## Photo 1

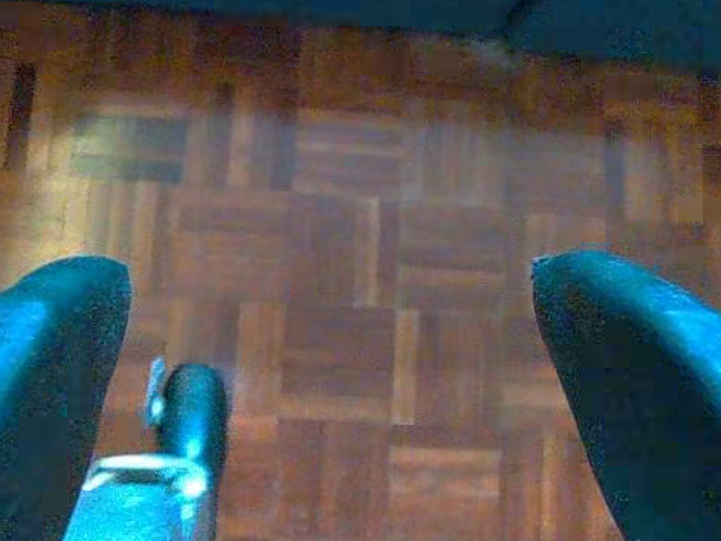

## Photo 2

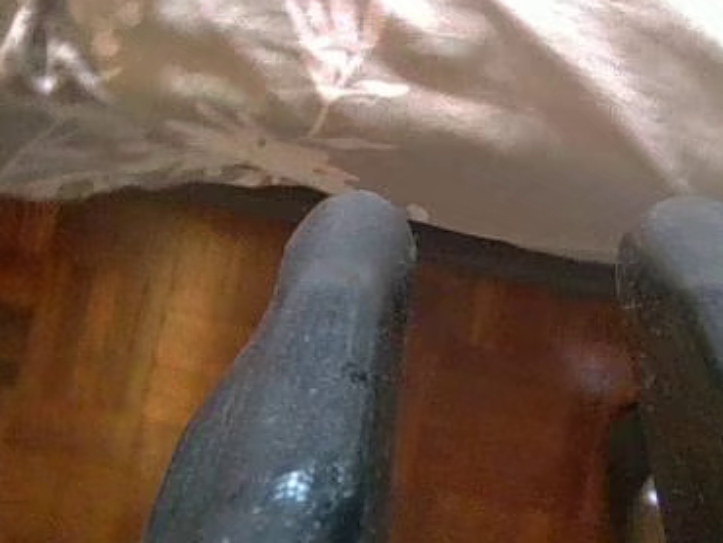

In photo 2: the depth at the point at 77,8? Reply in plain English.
Around 10.6in.
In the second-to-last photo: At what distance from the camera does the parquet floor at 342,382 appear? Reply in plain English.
It's about 27.1in away.
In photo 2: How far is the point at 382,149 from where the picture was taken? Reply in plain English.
That's 10.9in.
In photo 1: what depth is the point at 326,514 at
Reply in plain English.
26.7in from the camera.
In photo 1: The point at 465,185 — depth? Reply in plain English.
Approximately 28.6in.
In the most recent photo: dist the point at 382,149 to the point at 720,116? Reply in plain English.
Approximately 4.5in.
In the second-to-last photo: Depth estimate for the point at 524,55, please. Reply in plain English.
Roughly 29.1in from the viewpoint.
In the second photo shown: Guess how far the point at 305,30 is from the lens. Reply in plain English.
That's 9.9in.
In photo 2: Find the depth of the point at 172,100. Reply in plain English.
Around 11.3in.
